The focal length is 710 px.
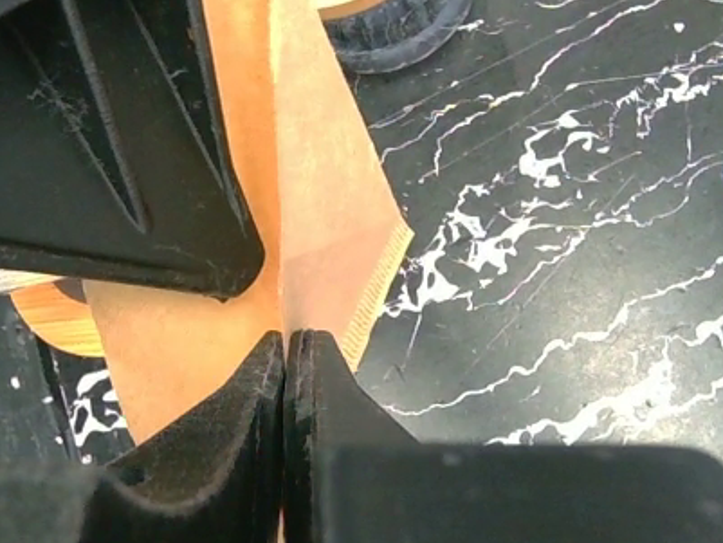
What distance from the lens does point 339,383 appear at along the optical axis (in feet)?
0.36

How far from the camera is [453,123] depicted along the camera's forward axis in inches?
15.69

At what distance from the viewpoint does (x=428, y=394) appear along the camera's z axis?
0.38m

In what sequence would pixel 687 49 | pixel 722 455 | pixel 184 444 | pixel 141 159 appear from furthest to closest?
pixel 687 49 → pixel 722 455 → pixel 141 159 → pixel 184 444

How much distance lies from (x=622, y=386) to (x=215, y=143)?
0.910 ft

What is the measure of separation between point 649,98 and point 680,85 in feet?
0.05

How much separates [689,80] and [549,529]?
0.39m

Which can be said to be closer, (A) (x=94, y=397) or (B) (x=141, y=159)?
(B) (x=141, y=159)

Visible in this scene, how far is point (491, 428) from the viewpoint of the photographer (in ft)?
1.20

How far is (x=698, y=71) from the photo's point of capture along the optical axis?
0.37 meters

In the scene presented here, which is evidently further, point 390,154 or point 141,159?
point 390,154

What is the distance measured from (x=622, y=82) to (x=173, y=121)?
0.31 metres

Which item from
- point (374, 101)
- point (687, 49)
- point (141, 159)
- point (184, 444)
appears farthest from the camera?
point (374, 101)

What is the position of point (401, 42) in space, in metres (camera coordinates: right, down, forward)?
(0.021, -0.124, 0.384)

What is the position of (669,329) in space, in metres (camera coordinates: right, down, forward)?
(0.150, 0.028, 0.352)

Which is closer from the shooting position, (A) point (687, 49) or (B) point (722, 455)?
(B) point (722, 455)

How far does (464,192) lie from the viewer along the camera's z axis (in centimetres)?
39.0

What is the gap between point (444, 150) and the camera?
39.8 centimetres

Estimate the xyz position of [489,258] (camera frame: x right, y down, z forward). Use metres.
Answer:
(0.068, -0.007, 0.381)

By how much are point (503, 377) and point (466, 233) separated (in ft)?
0.26

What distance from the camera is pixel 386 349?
38.7cm

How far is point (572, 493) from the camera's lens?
1.33 inches

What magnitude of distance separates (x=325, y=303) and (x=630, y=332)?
26.5cm
